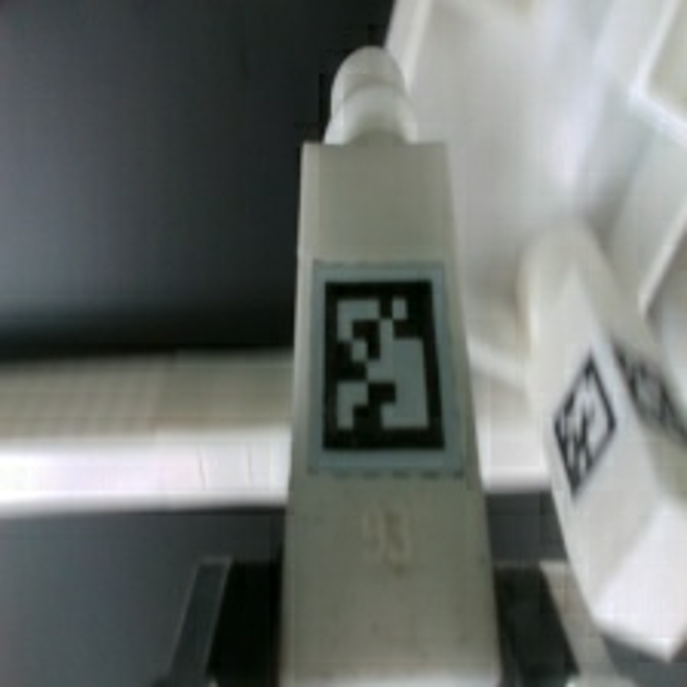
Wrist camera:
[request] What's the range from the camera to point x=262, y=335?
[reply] I'd estimate 8.2 inches.
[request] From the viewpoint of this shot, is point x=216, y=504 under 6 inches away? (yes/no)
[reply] no
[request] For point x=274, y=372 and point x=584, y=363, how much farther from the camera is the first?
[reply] Point x=274, y=372 is farther by 2.2 inches.
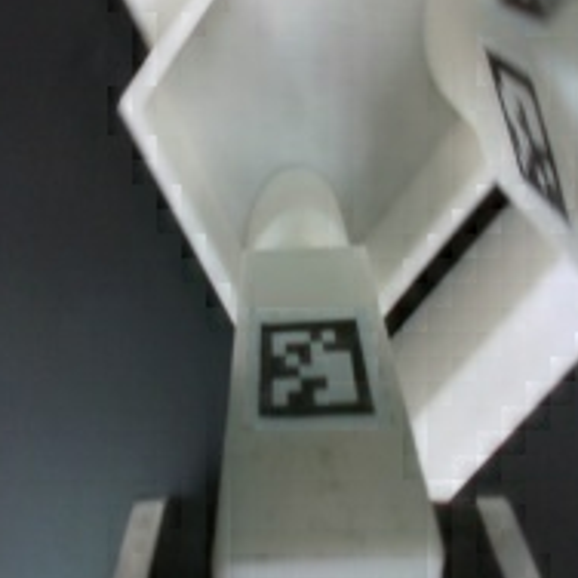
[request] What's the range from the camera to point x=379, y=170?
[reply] I'd estimate 6.2 inches.
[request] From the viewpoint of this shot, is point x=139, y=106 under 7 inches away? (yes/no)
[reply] yes
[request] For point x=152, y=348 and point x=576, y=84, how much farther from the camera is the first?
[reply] Point x=152, y=348 is farther by 3.7 inches.
